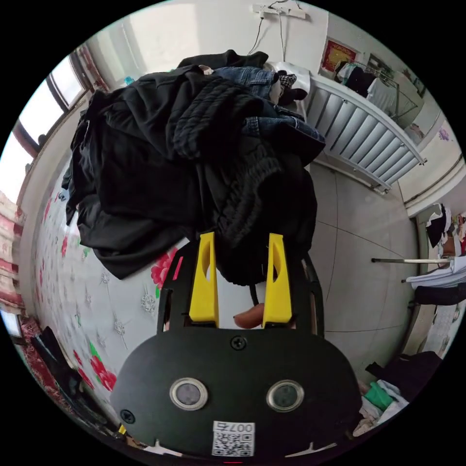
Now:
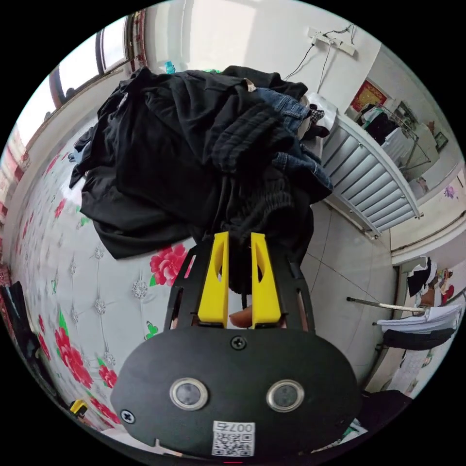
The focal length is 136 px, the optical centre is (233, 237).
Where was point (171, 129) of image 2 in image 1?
[135, 137]
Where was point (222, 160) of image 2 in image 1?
[184, 148]
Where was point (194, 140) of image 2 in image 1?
[156, 139]
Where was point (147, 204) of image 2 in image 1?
[135, 218]
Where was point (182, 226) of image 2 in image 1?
[172, 230]
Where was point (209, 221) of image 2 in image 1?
[197, 217]
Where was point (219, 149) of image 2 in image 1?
[179, 137]
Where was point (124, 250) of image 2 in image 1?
[125, 269]
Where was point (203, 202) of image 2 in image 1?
[184, 199]
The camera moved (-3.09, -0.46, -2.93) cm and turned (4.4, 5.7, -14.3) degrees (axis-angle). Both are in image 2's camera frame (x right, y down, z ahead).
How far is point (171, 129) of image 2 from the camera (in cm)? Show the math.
Match in image 1: (135, 137)
Lens distortion: too large to triangulate
Depth by eye ≈ 21.1 cm
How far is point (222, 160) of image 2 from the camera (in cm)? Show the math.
Match in image 1: (184, 148)
Lens distortion: too large to triangulate
Depth by eye ≈ 17.0 cm
